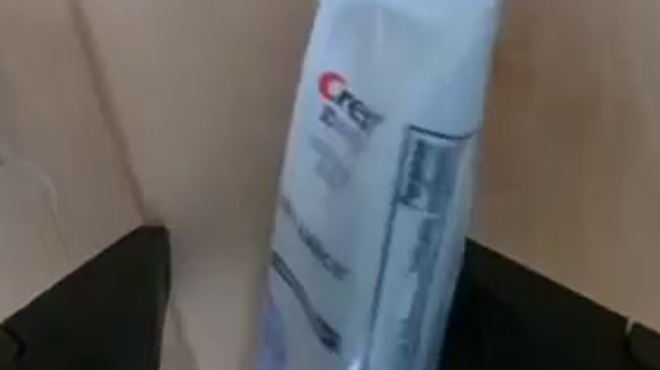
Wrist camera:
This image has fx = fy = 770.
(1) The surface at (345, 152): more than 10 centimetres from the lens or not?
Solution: no
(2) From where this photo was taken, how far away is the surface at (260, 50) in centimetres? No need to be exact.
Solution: 9
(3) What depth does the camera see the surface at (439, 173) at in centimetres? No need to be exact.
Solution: 8
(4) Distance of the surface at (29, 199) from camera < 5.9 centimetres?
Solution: no
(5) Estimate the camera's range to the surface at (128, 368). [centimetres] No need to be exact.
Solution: 8
